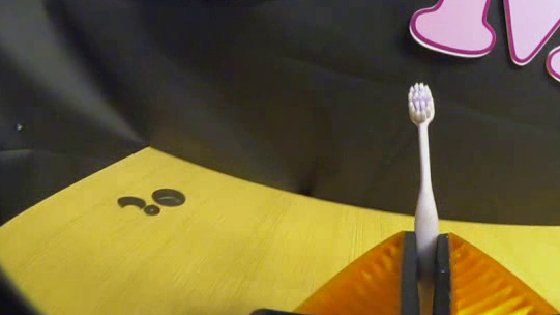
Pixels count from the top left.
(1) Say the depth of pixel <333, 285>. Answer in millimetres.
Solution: I'd estimate 107 millimetres.
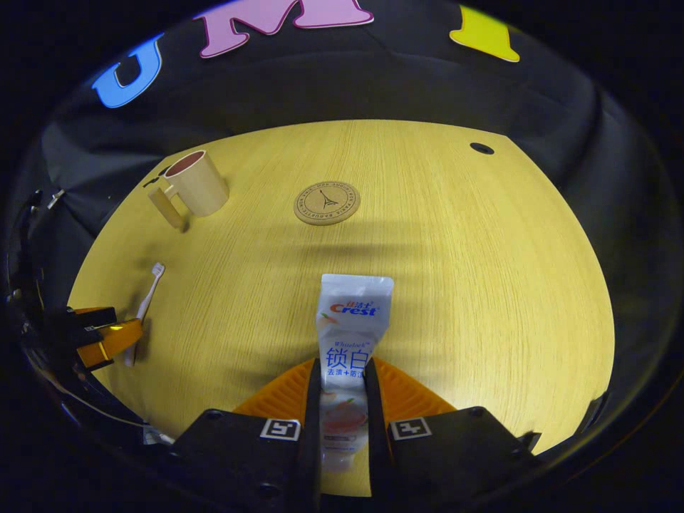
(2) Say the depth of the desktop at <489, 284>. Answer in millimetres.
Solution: I'd estimate 218 millimetres.
